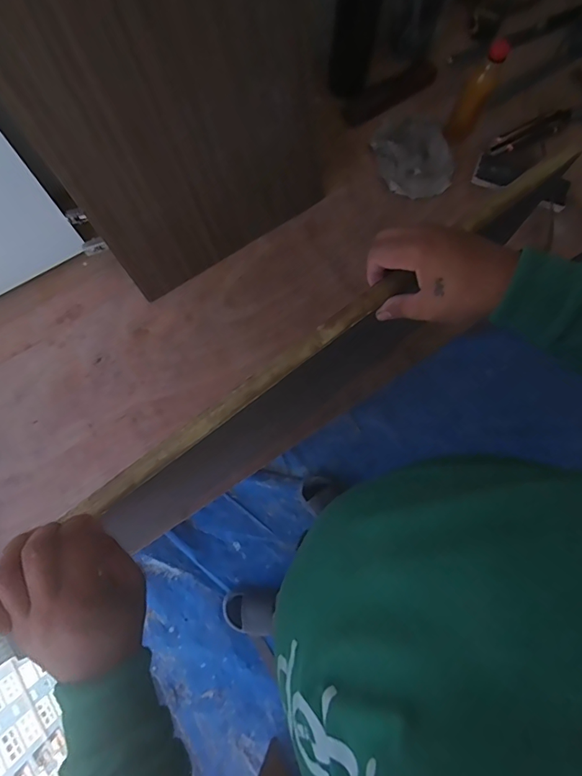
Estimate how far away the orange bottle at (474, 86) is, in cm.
74.7
